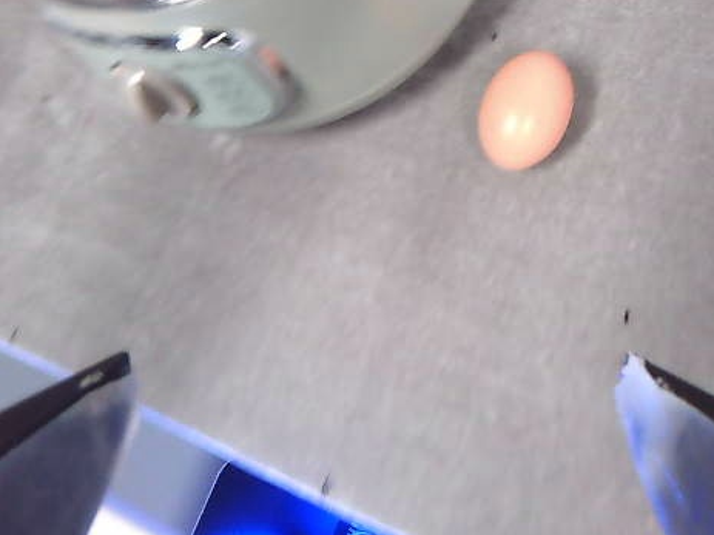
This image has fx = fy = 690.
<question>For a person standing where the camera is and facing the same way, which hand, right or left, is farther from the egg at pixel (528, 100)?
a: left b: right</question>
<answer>a: left</answer>
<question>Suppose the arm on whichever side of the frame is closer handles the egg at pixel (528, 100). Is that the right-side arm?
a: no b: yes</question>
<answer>b: yes</answer>
